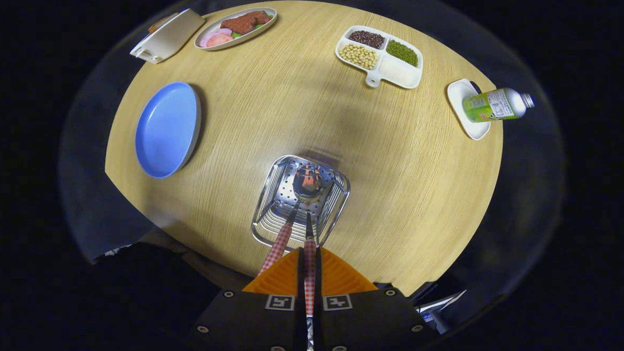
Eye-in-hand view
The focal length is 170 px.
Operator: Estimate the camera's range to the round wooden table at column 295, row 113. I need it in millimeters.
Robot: 241 mm
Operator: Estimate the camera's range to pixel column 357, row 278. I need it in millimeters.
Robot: 85 mm
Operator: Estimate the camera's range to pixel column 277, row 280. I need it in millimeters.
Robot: 85 mm
